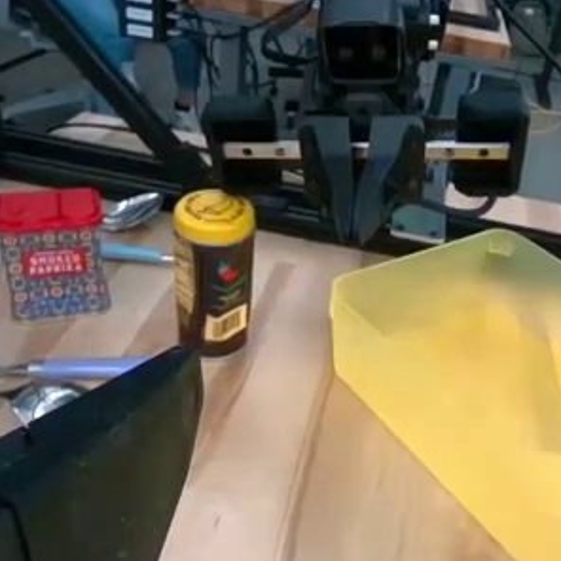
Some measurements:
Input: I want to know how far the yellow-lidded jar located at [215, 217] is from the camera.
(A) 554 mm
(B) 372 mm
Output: B
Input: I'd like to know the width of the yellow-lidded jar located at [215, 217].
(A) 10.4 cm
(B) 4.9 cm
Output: B
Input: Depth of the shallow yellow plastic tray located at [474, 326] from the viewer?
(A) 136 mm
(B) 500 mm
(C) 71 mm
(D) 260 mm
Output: B
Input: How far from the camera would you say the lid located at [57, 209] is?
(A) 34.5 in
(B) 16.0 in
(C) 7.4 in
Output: B
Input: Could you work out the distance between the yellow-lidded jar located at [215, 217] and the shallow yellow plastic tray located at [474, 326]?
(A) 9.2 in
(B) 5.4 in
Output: A
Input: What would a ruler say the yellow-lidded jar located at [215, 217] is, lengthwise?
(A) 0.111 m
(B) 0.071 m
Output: A
